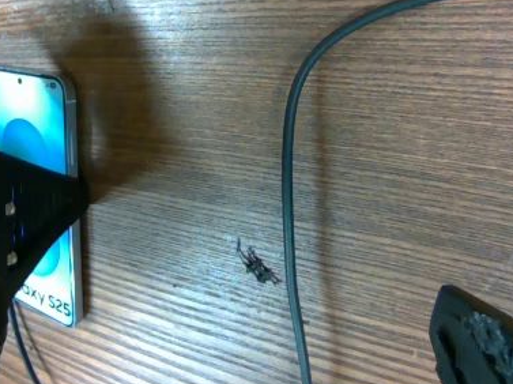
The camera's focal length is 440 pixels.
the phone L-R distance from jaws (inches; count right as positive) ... -3.9
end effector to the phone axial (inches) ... 5.6
